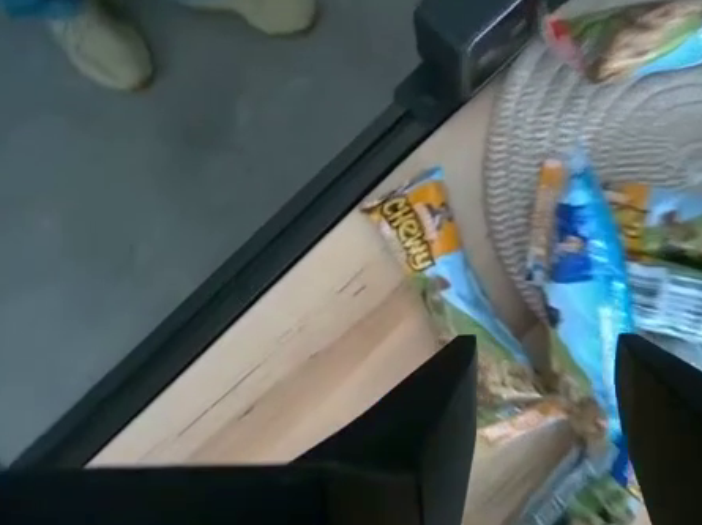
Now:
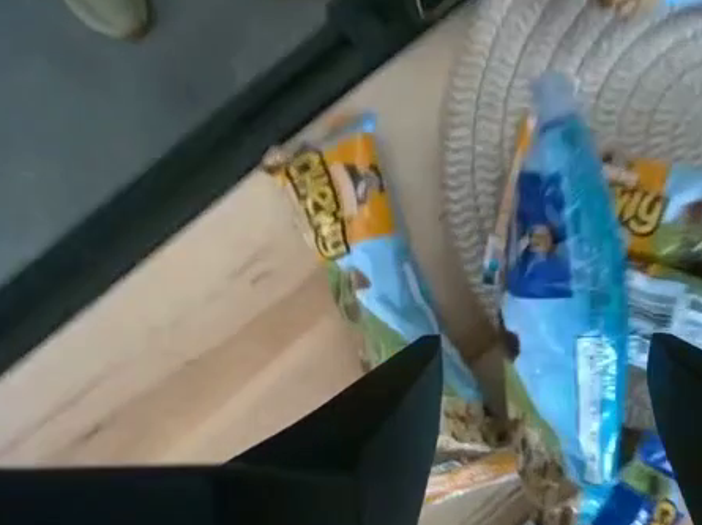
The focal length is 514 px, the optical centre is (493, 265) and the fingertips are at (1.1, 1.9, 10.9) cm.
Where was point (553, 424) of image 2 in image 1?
[586, 370]
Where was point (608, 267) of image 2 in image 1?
[615, 261]
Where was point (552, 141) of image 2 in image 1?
[575, 183]
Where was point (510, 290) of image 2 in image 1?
[552, 279]
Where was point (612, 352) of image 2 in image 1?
[623, 314]
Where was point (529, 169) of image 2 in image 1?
[562, 202]
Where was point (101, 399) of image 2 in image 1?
[246, 391]
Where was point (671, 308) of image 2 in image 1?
[658, 284]
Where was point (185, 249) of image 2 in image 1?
[304, 274]
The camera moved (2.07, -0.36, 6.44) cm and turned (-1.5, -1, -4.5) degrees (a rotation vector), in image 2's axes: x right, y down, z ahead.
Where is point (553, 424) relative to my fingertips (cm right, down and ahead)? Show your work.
In image 1: (586, 370)
Lens distortion: small
With the camera's turn undone = (586, 370) rotated by (1.5, 1, 4.5) degrees = (587, 364)
Parallax in y = 364 − 424 = -60 px
Pixels from centre = 364 − 265 = 99 px
Depth = (focal length × move down − pixels from centre × move ahead) ÷ parallax = (514 × (-0.36) − 99 × 6.44) ÷ (-60) = (-185.04 − 637.56) ÷ (-60) = -822.6 ÷ (-60) = 13.7 cm
Right of the camera = (x − centre x) × depth ÷ focal length = (553 − 493) × 13.7 ÷ 514 = 1.6 cm
Down from the camera = (y − centre y) × depth ÷ focal length = (424 − 265) × 13.7 ÷ 514 = 4.2 cm
Offset = (right, down, depth) − fingertips = (1.6, 4.2, 13.7) − (1.1, 1.9, 10.9) = (0.5, 2.3, 2.8) cm
Would closing now pinch that exact spot? no
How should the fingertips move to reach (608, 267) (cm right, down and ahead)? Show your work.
In image 1: (615, 261)
Lens distortion: small
With the camera's turn undone = (615, 261) rotated by (1.5, 1, 4.5) degrees = (625, 257)
Parallax in x = 625 − 608 = 17 px
Pixels from centre = 625 − 493 = 132 px
Depth = (focal length × move right − pixels from centre × move ahead) ÷ parallax = (514 × 2.07 − 132 × 6.44) ÷ 17 = (1063.98 − 850.08) ÷ 17 = 213.9 ÷ 17 = 12.6 cm
Right of the camera = (x − centre x) × depth ÷ focal length = (608 − 493) × 12.6 ÷ 514 = 2.8 cm
Down from the camera = (y − centre y) × depth ÷ focal length = (267 − 265) × 12.6 ÷ 514 = 0.0 cm
Offset = (right, down, depth) − fingertips = (2.8, 0.0, 12.6) − (1.1, 1.9, 10.9) = (1.7, -1.9, 1.7) cm
Would closing now pinch that exact spot? no
